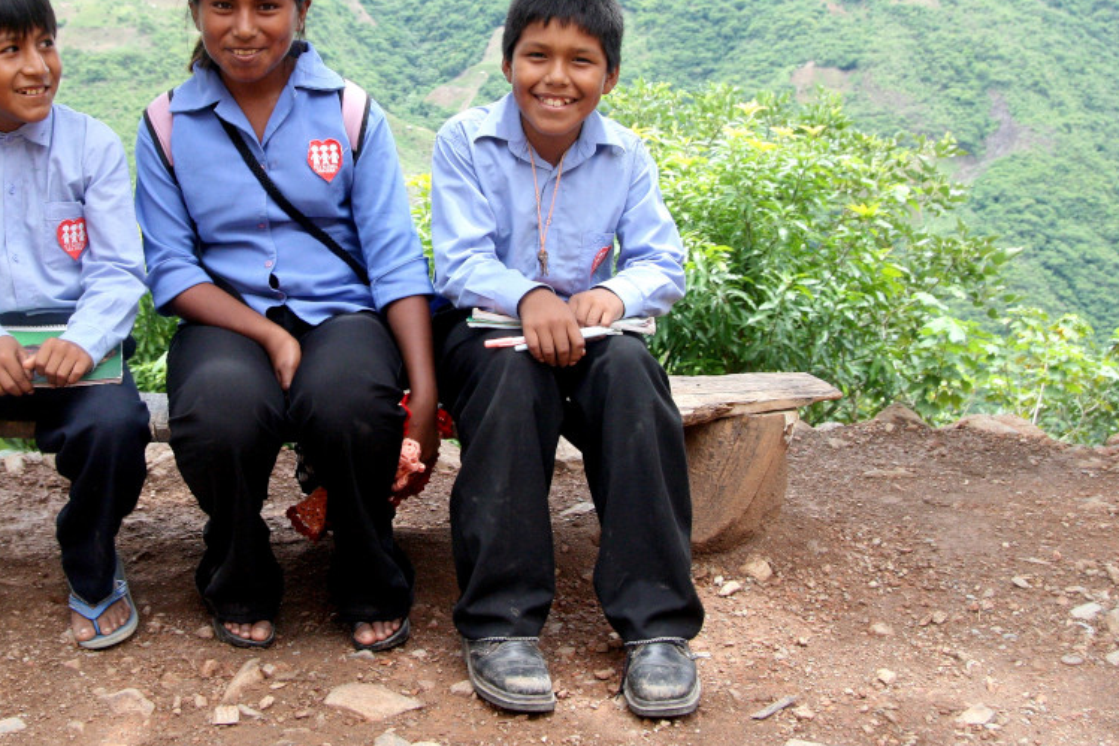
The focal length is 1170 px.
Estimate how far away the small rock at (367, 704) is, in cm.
216.2
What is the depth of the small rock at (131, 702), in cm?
218.0
